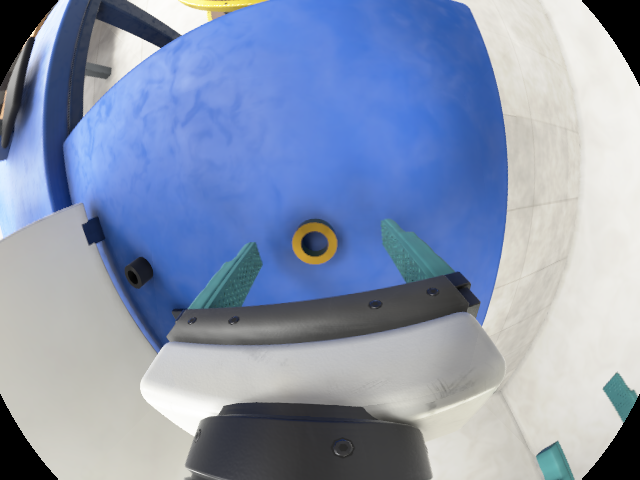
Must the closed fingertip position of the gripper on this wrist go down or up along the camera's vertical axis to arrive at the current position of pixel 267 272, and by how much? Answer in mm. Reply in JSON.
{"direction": "down", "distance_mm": 32}

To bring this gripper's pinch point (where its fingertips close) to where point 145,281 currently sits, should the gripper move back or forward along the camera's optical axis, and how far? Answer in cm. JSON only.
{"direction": "forward", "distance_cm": 3.2}

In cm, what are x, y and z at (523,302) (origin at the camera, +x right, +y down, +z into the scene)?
(185.1, 56.8, 125.6)

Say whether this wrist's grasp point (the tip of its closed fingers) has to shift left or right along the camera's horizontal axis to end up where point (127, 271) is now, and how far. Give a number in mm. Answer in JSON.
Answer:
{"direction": "left", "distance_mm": 258}

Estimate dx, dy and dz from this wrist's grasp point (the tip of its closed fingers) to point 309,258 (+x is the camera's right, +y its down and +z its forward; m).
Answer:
(-0.009, 0.015, 0.018)

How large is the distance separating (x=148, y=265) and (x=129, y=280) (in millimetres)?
39

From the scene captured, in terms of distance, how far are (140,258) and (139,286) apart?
1.53 inches

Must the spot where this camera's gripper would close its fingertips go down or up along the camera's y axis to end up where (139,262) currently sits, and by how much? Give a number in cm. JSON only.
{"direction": "down", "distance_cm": 2.7}

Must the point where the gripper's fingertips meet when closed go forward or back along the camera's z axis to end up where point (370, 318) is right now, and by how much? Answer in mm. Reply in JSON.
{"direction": "back", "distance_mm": 125}

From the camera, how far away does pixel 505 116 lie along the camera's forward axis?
765 mm

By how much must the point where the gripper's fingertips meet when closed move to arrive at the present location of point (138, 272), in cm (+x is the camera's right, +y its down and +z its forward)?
(-23.4, 3.9, 1.9)

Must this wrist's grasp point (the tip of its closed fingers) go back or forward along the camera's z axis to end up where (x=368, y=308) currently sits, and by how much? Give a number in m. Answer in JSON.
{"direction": "back", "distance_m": 0.121}

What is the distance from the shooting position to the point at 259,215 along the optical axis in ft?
0.667

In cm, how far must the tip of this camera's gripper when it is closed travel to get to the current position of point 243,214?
8.2

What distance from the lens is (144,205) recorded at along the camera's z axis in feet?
0.653

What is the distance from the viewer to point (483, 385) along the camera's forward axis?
31 mm

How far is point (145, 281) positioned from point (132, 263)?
31 millimetres

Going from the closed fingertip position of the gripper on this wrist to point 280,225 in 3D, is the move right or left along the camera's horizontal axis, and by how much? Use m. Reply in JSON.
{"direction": "left", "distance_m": 0.038}

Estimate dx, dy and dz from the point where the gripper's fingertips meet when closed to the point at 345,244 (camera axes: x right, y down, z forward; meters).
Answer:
(0.026, 0.001, 0.027)

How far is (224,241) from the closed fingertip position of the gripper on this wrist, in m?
0.106
